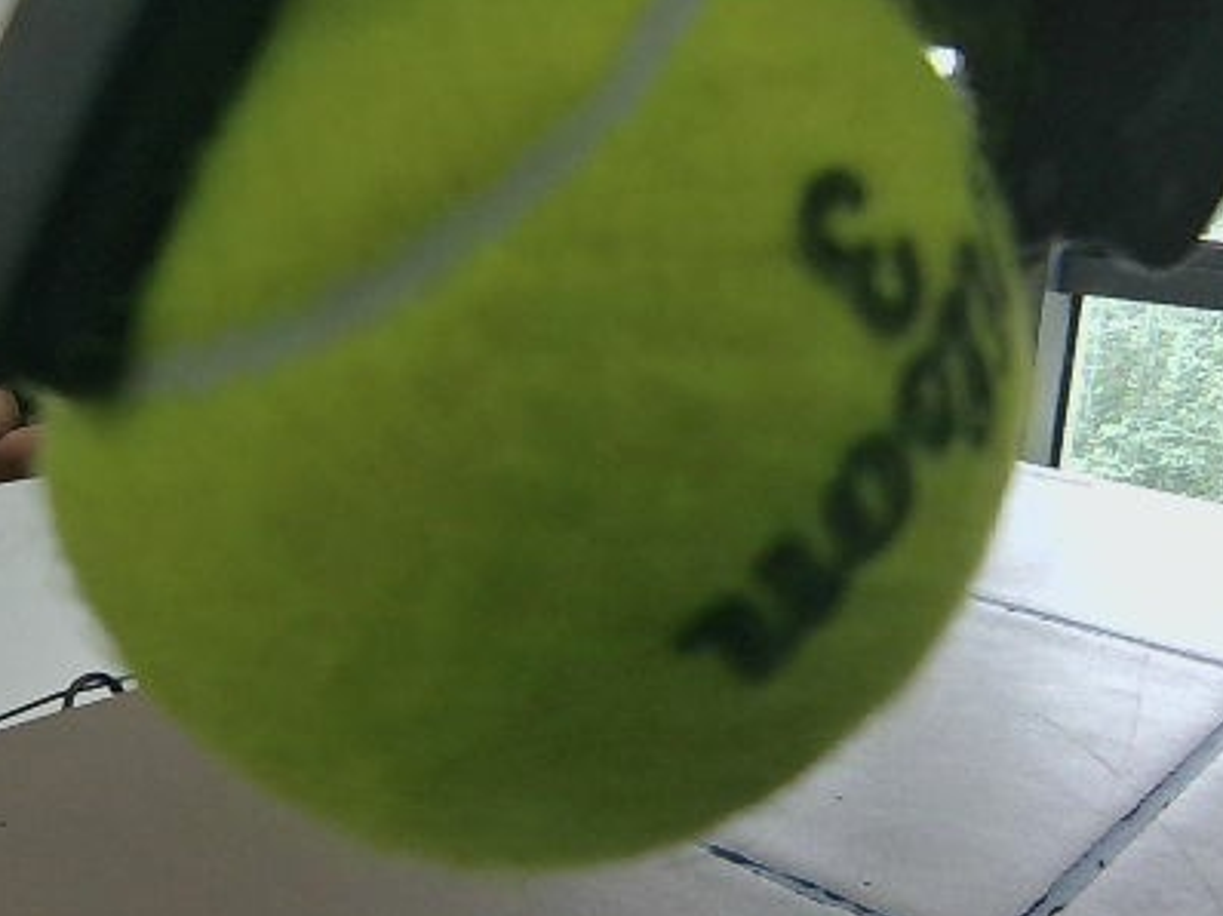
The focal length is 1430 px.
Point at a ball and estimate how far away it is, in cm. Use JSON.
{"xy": [542, 468], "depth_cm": 12.9}
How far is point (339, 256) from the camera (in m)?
0.13
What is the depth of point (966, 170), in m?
0.14
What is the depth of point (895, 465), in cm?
13.8
